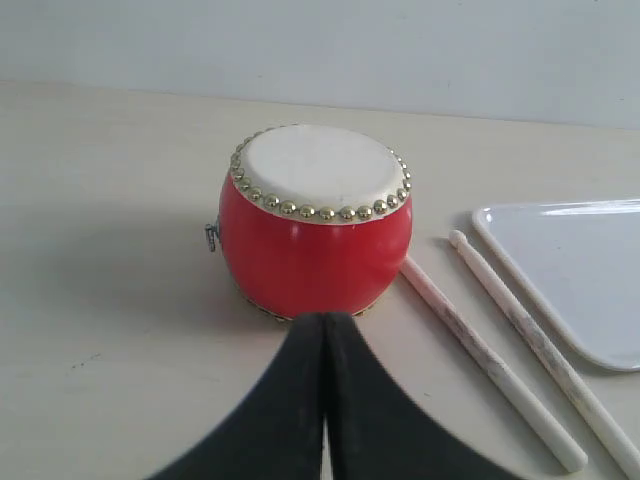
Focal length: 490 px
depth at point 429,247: 43.5 centimeters
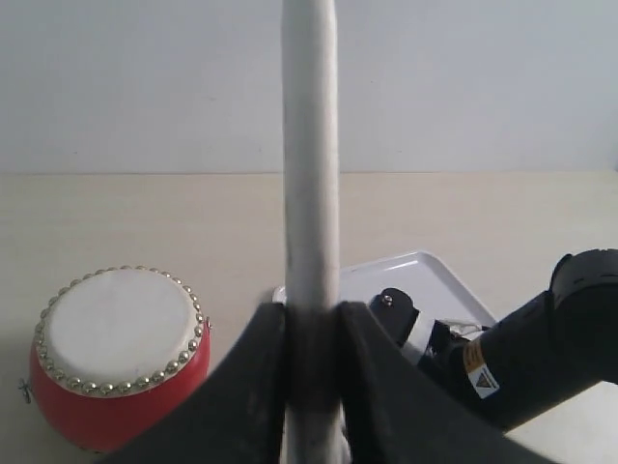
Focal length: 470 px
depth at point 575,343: 30.2 centimeters
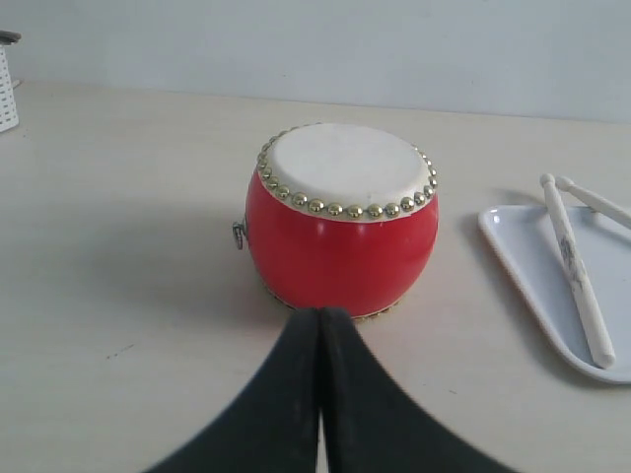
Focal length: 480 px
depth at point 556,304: 37.6 centimeters
